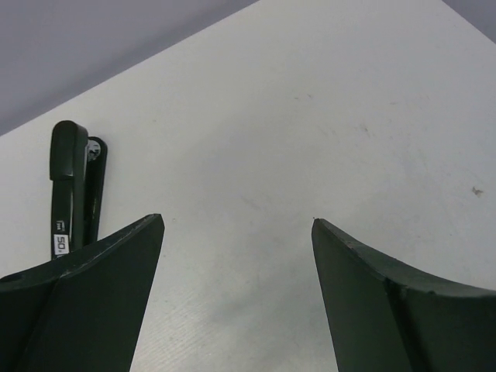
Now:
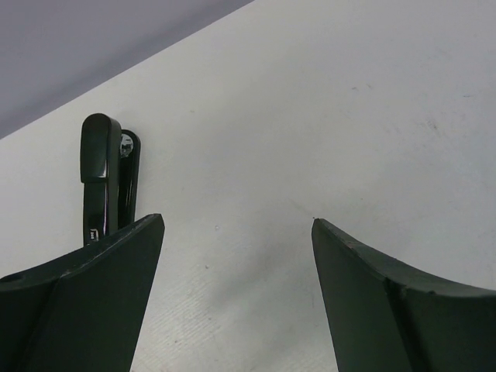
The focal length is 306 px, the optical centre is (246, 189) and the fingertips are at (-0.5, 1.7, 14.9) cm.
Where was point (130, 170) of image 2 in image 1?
[96, 175]
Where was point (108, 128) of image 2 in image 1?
[75, 133]
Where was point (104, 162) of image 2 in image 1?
[71, 163]
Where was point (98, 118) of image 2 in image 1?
[67, 124]
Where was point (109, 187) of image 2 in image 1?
[75, 188]
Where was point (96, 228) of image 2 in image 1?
[63, 222]
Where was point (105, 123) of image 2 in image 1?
[73, 129]
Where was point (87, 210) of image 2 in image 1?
[56, 206]
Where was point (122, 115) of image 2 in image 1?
[92, 124]
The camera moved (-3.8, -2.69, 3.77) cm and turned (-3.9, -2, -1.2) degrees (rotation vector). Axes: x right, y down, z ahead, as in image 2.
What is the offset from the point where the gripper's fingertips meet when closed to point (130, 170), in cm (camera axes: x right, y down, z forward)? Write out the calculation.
Same point in image 1: (96, 175)
Lens distortion: small
Without the rotation = (96, 175) rotated by (3.9, 2, 1.2) degrees = (109, 151)
Shift in x = 109 - 130 = -21 px
Pixels from centre = 109 - 246 = -137 px
Depth = (focal length * move right - pixels from centre * move ahead) / shift = (306 * (-3.8) - (-137) * 3.77) / (-21) = (-1162.8 - (-516.49)) / (-21) = -646.31 / (-21) = 30.8 cm
Right of the camera = (x - centre x) * depth / focal length = (130 - 246) * 30.8 / 306 = -11.7 cm
Down from the camera = (y - centre y) * depth / focal length = (170 - 189) * 30.8 / 306 = -1.9 cm
From the fingertips = (right, down, depth) - fingertips = (-11.7, -1.9, 30.8) - (-0.5, 1.7, 14.9) = (-11.2, -3.6, 15.9) cm
Between the fingers? no
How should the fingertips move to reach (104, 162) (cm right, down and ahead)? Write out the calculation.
Same point in image 1: (71, 163)
Lens distortion: small
Without the rotation = (71, 163) rotated by (3.9, 2, 1.2) degrees = (84, 139)
Shift in y = 139 - 162 = -23 px
Pixels from centre = 139 - 189 = -50 px
Depth = (focal length * move down - pixels from centre * move ahead) / shift = (306 * (-2.69) - (-50) * 3.77) / (-23) = (-823.14 - (-188.5)) / (-23) = -634.64 / (-23) = 27.6 cm
Right of the camera = (x - centre x) * depth / focal length = (104 - 246) * 27.6 / 306 = -12.8 cm
Down from the camera = (y - centre y) * depth / focal length = (162 - 189) * 27.6 / 306 = -2.4 cm
From the fingertips = (right, down, depth) - fingertips = (-12.8, -2.4, 27.6) - (-0.5, 1.7, 14.9) = (-12.3, -4.1, 12.7) cm
Between the fingers? no
